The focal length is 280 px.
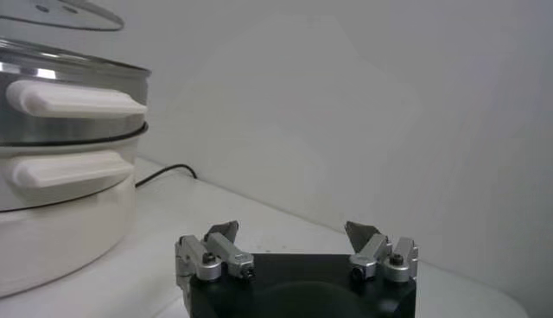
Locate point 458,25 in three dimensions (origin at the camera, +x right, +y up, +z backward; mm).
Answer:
(267, 201, -419)

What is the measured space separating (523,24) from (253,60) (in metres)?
0.422

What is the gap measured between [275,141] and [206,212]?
0.611 feet

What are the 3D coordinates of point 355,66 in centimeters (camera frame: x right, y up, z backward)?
(13.0, 16.1, -48.2)

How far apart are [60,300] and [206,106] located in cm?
42.4

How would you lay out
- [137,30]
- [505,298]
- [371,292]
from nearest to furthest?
1. [371,292]
2. [505,298]
3. [137,30]

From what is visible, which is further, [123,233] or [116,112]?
[123,233]

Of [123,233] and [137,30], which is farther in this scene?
[137,30]

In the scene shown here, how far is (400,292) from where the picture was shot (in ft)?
0.442

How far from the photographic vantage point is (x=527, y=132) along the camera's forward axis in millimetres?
407

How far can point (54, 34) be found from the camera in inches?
29.84

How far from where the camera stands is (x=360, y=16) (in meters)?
0.468

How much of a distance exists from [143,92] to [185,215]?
0.226 metres

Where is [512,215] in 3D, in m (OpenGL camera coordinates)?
(0.358, -0.085, -0.430)

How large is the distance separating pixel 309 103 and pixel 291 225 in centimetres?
22.7

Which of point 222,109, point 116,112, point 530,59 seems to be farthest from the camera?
point 222,109

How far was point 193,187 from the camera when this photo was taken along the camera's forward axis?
1.930ft

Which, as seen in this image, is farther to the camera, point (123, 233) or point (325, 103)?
point (325, 103)

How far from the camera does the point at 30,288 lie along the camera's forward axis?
27.0cm

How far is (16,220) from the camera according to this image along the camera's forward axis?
23.1 cm

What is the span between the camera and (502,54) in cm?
40.5

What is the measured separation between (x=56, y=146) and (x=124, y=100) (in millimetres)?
65

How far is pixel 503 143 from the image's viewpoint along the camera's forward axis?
420mm
